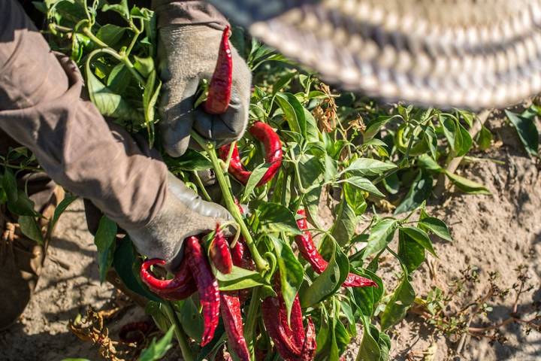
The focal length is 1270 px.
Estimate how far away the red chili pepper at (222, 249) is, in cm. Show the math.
Edge pixels: (216, 226), (227, 273)
Actual span ≈ 5.5 cm
Span in pixels = √((227 - 216)² + (273 - 226)²) = 48 px
Depth = focal length · actual span / span in pixels = 1270 · 5.5 / 48 = 145.5 cm
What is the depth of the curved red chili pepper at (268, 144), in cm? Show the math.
Edge pixels: (229, 172), (278, 135)
Actual span ≈ 7.4 cm
Span in pixels = √((278 - 229)² + (172 - 135)²) = 61 px
Depth = focal length · actual span / span in pixels = 1270 · 7.4 / 61 = 154.1 cm
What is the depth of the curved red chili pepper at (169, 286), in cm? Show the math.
Edge pixels: (141, 278), (193, 278)
Actual span ≈ 6.1 cm
Span in pixels = 193 - 141 = 52 px
Depth = focal length · actual span / span in pixels = 1270 · 6.1 / 52 = 149.0 cm
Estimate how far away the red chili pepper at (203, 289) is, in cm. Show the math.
Edge pixels: (193, 236), (211, 340)
Actual span ≈ 12.1 cm
Span in pixels = √((211 - 193)² + (340 - 236)²) = 106 px
Depth = focal length · actual span / span in pixels = 1270 · 12.1 / 106 = 145.0 cm
